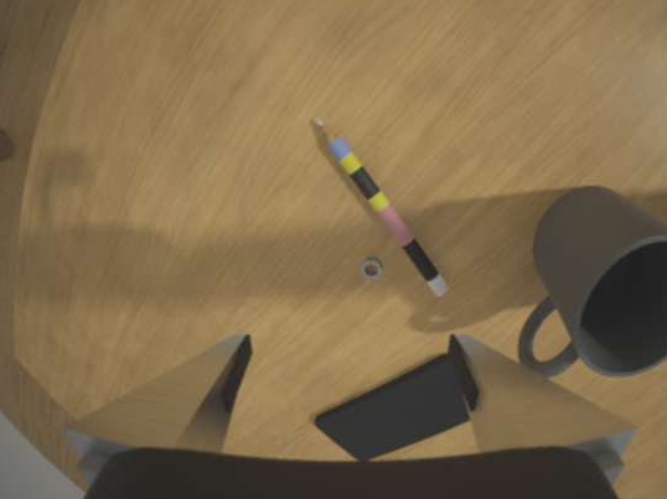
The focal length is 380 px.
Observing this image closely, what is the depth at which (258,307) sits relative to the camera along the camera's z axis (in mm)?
289

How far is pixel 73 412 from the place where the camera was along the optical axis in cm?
48.6

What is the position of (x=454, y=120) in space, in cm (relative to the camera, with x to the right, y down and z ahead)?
(6.9, -7.4, 20.2)

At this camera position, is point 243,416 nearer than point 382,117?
No

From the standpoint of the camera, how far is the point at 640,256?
7.42 inches

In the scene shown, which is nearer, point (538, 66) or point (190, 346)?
point (538, 66)

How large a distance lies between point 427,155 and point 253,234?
130 mm

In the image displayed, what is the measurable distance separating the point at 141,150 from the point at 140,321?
168 mm

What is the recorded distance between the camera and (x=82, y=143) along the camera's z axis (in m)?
0.272

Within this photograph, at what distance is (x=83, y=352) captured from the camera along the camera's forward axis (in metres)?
0.393

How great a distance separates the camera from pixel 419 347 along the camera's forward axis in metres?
0.269

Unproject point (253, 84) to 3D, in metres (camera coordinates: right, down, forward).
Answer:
(-0.051, -0.104, 0.221)

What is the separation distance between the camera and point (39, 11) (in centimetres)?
92.0

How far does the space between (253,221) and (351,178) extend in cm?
7.6

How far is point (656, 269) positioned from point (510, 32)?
16.5cm

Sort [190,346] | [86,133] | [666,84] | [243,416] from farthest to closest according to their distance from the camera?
[243,416]
[190,346]
[86,133]
[666,84]

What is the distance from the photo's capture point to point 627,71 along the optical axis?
160 mm
